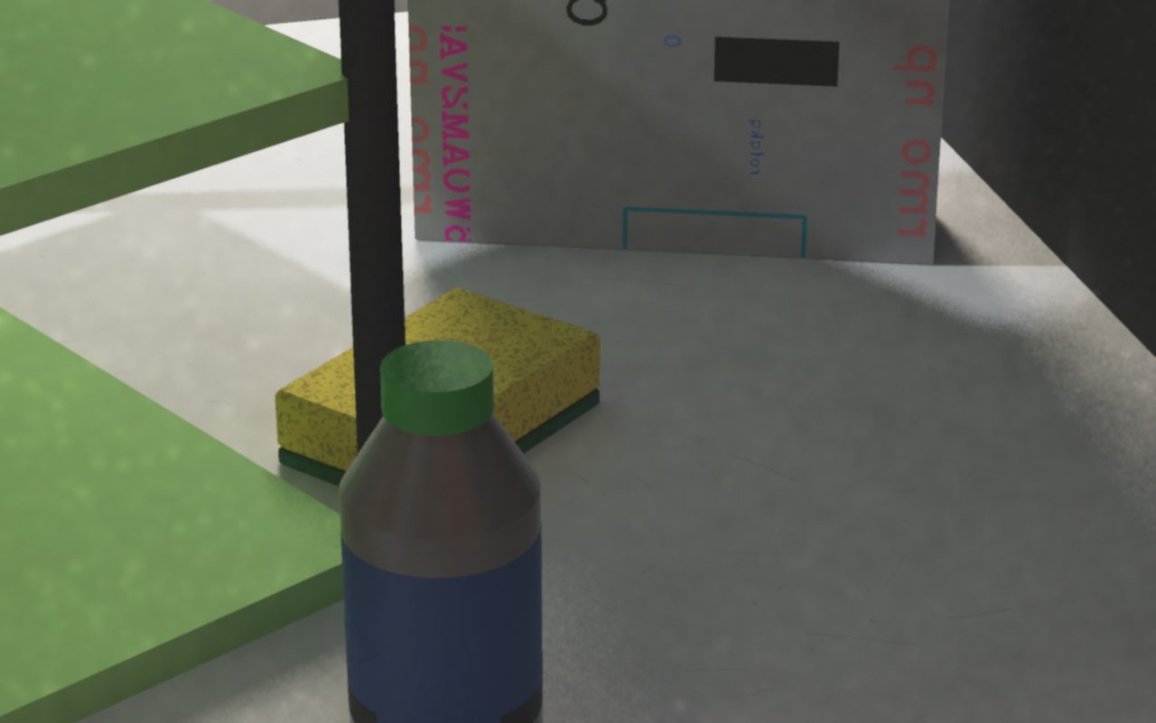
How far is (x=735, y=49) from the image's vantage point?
1055 millimetres

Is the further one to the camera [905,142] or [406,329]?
[905,142]

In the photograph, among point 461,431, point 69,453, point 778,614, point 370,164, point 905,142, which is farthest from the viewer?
point 905,142

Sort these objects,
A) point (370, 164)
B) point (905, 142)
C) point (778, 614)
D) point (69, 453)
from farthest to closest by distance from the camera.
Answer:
point (905, 142) → point (69, 453) → point (778, 614) → point (370, 164)

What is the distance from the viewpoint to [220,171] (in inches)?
45.97

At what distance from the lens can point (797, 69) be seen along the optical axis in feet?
3.464

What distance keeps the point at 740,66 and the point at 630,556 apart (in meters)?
0.240

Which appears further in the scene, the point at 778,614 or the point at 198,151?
the point at 778,614

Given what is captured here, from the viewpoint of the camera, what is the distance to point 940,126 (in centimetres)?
106.0

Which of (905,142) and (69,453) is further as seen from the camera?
(905,142)

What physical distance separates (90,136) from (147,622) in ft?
0.516

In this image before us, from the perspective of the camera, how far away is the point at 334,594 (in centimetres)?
87.1

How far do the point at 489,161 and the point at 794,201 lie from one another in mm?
118

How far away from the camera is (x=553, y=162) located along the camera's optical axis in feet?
3.559

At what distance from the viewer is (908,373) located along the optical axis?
39.66 inches

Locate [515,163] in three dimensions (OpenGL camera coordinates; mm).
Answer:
(-24, 76, -1087)

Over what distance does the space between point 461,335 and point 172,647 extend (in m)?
0.186

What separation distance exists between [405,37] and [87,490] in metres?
0.446

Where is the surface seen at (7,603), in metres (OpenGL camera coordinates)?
(-0.171, -0.073, -0.848)

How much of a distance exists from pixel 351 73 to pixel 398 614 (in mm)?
156

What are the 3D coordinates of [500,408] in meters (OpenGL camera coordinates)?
(-0.026, -0.015, -0.935)

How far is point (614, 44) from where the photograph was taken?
1060mm

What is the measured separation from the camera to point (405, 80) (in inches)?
49.46
